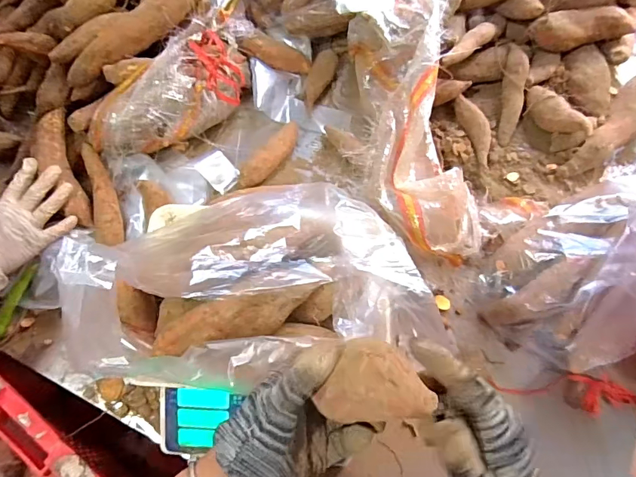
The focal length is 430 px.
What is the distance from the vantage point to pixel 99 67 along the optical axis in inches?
24.49

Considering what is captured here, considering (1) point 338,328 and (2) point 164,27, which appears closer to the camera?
(1) point 338,328

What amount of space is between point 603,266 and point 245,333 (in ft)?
1.399

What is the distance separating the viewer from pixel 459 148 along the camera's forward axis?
0.685m

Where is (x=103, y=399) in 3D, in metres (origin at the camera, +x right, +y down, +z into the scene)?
(-0.281, 0.210, 0.561)

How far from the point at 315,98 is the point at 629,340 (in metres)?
0.557

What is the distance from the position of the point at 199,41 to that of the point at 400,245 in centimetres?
44.9

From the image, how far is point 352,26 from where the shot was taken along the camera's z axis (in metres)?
0.670

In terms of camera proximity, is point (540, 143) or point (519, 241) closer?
point (519, 241)

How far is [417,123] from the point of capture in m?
0.606

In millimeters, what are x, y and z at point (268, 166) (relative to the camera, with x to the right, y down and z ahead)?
(-76, -109, 651)

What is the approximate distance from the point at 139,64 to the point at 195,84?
0.263 ft

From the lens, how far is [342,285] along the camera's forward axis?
1.532 ft

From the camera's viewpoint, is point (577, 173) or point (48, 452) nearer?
point (48, 452)

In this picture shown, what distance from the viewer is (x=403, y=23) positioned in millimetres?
637

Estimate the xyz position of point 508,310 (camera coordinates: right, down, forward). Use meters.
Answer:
(0.244, 0.093, 0.563)

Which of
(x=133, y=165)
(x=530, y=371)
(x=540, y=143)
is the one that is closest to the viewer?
(x=530, y=371)

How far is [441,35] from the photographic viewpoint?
61.9 centimetres

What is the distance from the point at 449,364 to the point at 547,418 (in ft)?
1.260

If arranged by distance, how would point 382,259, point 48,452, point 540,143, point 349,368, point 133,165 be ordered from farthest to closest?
1. point 540,143
2. point 133,165
3. point 48,452
4. point 382,259
5. point 349,368

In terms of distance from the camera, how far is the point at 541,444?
0.569 metres

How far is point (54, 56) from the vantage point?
62.0cm

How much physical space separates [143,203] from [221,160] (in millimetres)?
133
